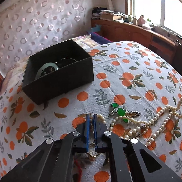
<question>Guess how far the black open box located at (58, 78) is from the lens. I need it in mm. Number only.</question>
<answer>127</answer>
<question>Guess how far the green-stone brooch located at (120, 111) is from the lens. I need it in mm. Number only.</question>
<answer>126</answer>
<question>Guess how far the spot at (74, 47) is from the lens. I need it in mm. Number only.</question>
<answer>189</answer>
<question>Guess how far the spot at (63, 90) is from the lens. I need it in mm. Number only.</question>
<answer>152</answer>
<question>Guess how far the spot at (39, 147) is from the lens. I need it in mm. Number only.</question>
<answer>52</answer>
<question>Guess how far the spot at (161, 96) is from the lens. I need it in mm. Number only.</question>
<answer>140</answer>
